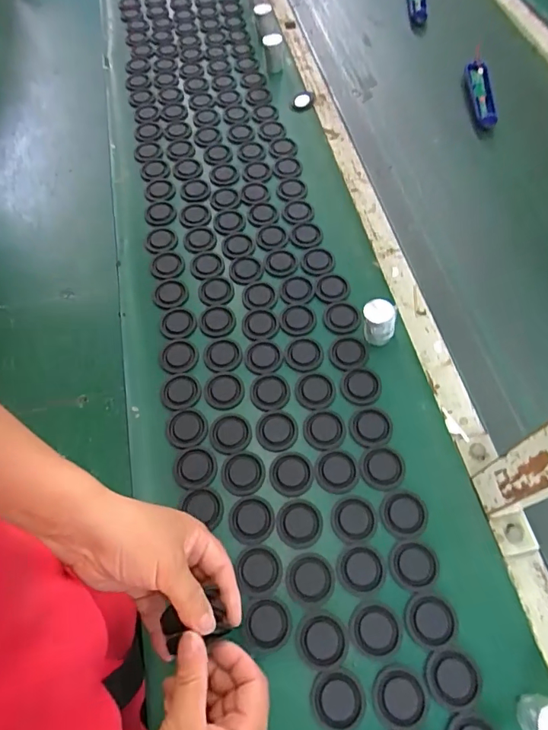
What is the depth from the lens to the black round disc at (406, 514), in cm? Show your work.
Edge pixels: (404, 492), (403, 537)
Physical size parallel to the image plane ≈ 4.6 cm
Apparent size = √((404 − 403)² + (537 − 492)²) = 45 px
Focal length ≈ 460 px
Distance = focal length × physical size ÷ apparent size = 460 × 4.6 ÷ 45 = 47.0 cm
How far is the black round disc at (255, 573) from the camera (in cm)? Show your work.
Edge pixels: (258, 547), (258, 593)
Physical size parallel to the image plane ≈ 4.5 cm
Apparent size = 593 − 547 = 46 px
Distance = focal length × physical size ÷ apparent size = 460 × 4.5 ÷ 46 = 45.0 cm
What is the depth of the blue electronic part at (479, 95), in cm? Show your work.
Edge pixels: (473, 60), (487, 131)
Physical size parallel to the image plane ≈ 12.3 cm
Apparent size = √((487 − 473)² + (131 − 60)²) = 72 px
Distance = focal length × physical size ÷ apparent size = 460 × 12.3 ÷ 72 = 78.6 cm
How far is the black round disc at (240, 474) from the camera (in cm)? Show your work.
Edge pixels: (243, 453), (243, 495)
Physical size parallel to the image plane ≈ 4.6 cm
Apparent size = 495 − 453 = 42 px
Distance = focal length × physical size ÷ apparent size = 460 × 4.6 ÷ 42 = 50.4 cm
